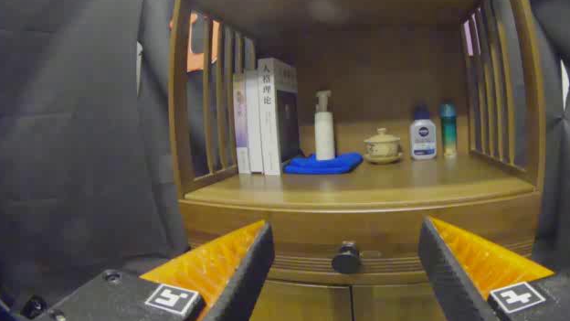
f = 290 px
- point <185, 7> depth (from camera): 0.429 m.
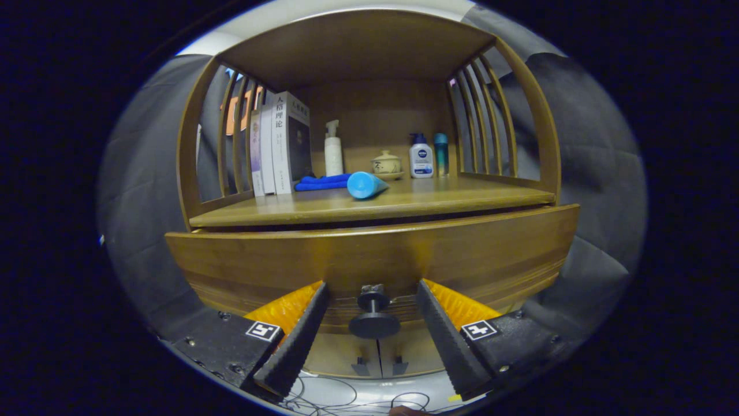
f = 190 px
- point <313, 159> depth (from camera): 0.482 m.
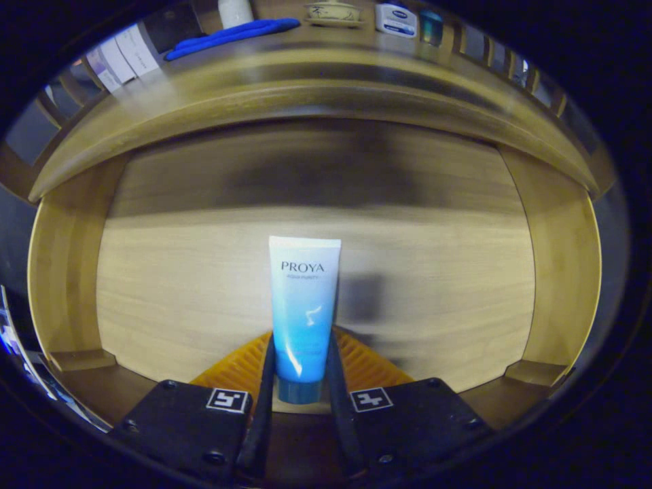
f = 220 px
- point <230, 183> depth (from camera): 0.168 m.
